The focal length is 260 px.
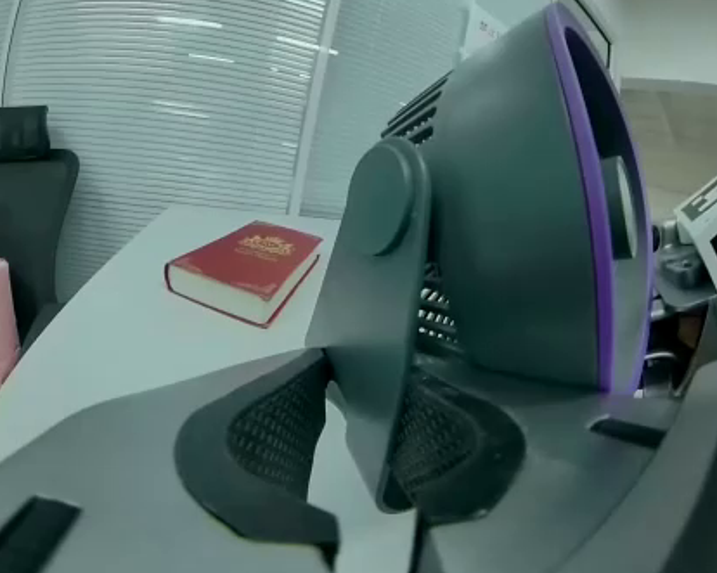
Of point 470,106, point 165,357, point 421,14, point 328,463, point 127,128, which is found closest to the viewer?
point 470,106

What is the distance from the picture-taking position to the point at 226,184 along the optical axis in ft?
2.326

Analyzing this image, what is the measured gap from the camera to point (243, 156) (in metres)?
0.684

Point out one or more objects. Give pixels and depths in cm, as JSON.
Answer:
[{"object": "fan", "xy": [515, 234], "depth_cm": 6.5}]

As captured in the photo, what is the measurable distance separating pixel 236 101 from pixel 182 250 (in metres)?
0.488

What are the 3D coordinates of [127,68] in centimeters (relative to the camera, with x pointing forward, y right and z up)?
(41.1, -66.7, 58.2)

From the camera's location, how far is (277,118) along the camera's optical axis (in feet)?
2.166

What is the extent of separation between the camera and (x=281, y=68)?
1.899ft

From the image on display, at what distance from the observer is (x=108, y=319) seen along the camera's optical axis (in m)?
0.262

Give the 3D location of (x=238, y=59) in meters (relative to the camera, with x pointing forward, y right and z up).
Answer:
(0.523, -0.348, 0.637)

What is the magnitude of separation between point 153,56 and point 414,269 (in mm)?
925

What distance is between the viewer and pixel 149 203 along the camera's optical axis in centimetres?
64.8

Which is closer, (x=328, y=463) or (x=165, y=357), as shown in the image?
(x=328, y=463)

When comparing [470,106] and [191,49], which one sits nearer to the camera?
[470,106]

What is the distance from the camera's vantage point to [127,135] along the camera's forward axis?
51.7cm

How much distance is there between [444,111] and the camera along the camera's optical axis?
0.081 meters

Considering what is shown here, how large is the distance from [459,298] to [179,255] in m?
0.517

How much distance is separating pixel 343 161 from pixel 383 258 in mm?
828
